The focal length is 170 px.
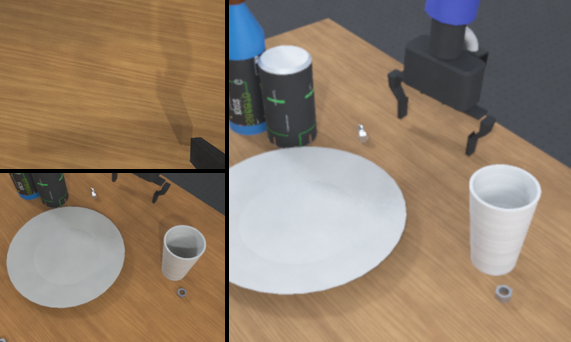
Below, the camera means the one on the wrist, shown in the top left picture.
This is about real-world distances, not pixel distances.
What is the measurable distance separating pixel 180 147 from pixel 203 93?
0.115 ft

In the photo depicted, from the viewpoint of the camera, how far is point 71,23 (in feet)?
0.317

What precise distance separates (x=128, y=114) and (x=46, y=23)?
7.2 cm

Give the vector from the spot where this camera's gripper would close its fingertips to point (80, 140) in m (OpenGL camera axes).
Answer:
(-0.009, 0.003, -0.009)

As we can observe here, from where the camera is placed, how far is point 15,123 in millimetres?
104

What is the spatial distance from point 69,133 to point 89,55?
50 mm

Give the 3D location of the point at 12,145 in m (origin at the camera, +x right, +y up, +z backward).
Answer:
(-0.063, -0.039, -0.106)

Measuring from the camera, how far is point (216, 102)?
0.318ft

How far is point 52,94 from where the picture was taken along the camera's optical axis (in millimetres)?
101

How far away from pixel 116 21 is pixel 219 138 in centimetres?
9.2

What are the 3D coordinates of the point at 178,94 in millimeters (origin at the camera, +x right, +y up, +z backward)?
(39, -6, -98)

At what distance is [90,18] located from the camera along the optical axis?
0.315 ft

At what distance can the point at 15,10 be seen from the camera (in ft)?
0.320

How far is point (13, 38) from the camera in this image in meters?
0.099

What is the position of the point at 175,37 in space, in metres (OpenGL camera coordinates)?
(0.036, 0.027, -0.095)

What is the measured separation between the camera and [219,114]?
0.098 m

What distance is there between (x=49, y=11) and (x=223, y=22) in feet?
0.324

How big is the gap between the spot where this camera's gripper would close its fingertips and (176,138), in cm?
4.9

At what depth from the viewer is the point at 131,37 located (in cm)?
9.6

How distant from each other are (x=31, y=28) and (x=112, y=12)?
4.9cm
